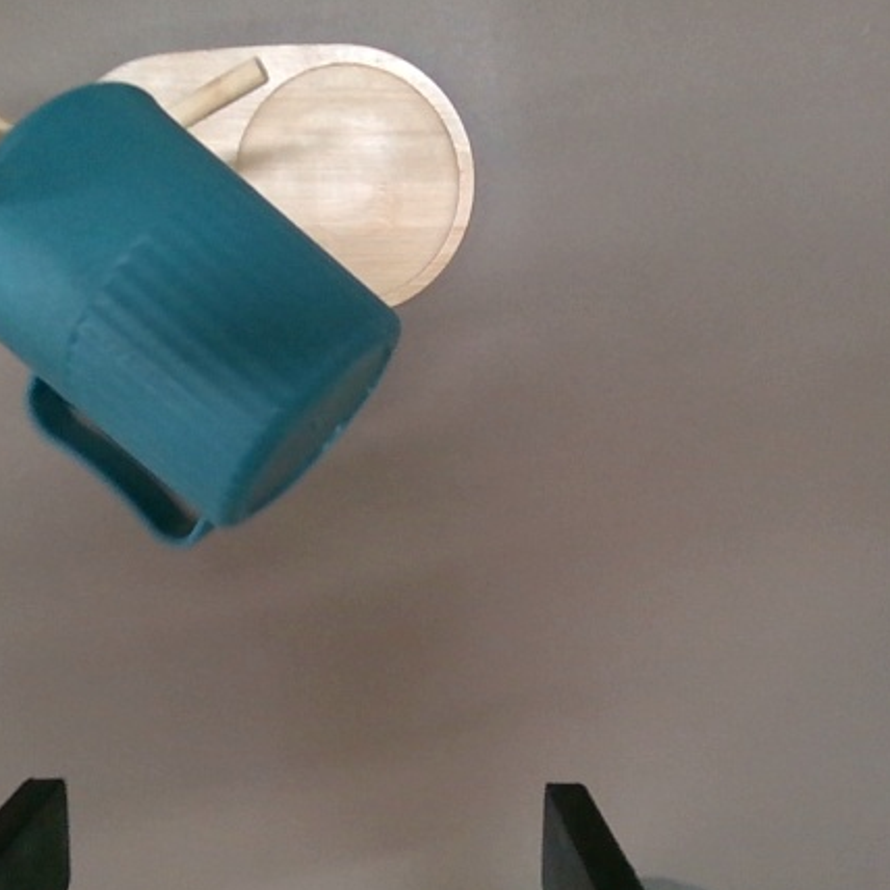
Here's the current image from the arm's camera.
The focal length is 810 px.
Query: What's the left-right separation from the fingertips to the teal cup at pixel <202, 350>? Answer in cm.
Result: Something like 2.7 cm left.
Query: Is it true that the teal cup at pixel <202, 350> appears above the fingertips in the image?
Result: Yes.
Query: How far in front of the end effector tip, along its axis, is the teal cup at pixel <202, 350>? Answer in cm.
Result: 3.3 cm or so.
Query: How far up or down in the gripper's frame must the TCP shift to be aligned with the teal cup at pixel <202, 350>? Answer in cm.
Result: Shift 9.3 cm up.
